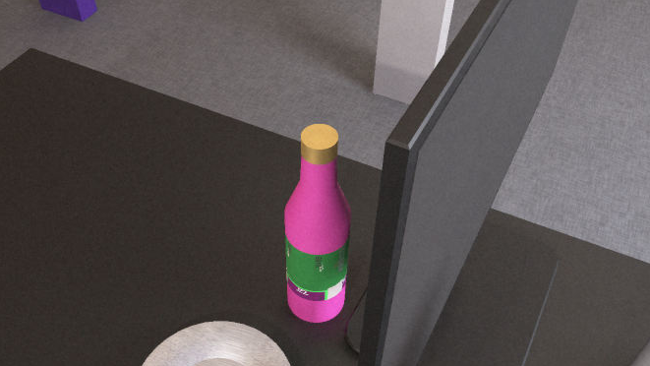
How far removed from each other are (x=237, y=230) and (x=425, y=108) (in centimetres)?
55.9

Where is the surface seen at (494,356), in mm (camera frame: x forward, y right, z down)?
(636, 163, 168)

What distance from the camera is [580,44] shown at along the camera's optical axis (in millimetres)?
2080

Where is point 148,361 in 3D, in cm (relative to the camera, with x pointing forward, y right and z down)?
(61.5, -16.7, 16.9)

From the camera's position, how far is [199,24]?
212.1 centimetres

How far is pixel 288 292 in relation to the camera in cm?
66.3

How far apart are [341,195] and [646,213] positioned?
4.229 ft

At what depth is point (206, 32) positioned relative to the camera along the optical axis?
2.088m

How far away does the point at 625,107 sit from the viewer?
6.152 ft

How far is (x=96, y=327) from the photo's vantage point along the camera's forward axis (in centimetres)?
65.8

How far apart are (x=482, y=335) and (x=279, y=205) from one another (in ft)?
0.896

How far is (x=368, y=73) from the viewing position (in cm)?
196.0

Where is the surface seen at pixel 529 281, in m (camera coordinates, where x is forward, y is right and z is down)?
(0.697, 0.216, 0.104)

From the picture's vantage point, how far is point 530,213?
1596 mm

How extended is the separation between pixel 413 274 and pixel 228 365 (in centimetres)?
37.7

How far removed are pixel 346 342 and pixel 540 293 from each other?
8.28 inches

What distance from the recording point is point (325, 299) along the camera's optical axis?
0.639 metres
